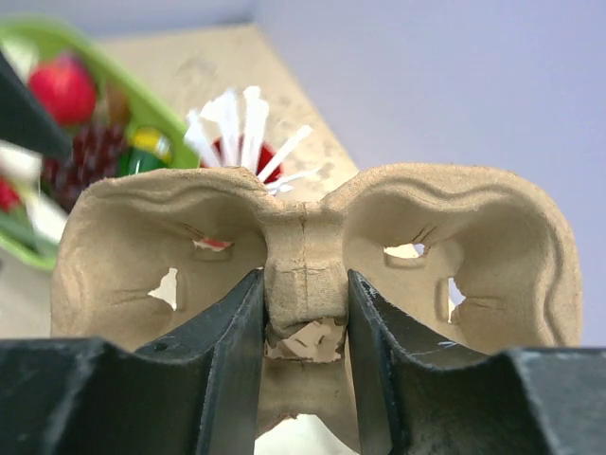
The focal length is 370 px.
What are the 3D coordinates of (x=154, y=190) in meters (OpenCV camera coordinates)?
(-0.058, -0.016, 0.139)

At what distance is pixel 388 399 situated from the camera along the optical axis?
0.219 ft

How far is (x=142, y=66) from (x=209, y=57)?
0.454 ft

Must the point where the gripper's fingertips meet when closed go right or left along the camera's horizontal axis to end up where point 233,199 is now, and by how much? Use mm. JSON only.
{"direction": "left", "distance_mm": 26}

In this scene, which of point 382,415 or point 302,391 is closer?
point 382,415

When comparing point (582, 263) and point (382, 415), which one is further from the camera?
point (582, 263)

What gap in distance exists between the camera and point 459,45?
21.33 inches

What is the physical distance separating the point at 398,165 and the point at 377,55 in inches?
23.52

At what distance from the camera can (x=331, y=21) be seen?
0.693 m

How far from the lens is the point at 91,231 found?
0.148 m

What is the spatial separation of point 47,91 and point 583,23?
0.663 meters

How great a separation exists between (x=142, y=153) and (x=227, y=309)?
50.2cm

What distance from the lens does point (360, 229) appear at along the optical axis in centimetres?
15.0

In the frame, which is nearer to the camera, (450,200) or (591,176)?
(450,200)

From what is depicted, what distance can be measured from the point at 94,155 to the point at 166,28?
0.428m

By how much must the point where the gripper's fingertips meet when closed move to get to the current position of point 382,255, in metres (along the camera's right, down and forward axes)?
(0.032, -0.008, 0.011)

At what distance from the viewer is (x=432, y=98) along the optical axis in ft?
1.983

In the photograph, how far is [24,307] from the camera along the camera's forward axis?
0.456 m

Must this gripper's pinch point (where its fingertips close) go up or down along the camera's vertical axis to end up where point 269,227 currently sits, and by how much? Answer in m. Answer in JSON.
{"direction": "up", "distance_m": 0.020}

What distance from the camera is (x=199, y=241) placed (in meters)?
0.169

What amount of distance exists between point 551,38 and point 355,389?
0.535m

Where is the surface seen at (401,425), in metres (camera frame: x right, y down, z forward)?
(0.016, 0.033, 0.064)

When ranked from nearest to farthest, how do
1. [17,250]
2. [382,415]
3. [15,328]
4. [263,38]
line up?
1. [382,415]
2. [17,250]
3. [15,328]
4. [263,38]

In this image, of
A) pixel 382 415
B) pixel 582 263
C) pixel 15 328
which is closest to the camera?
pixel 382 415

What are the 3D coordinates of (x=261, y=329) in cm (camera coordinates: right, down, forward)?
(-1.5, 3.0, 11.8)

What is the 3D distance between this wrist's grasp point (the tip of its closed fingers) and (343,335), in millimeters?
28

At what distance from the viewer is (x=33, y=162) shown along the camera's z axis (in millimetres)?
449
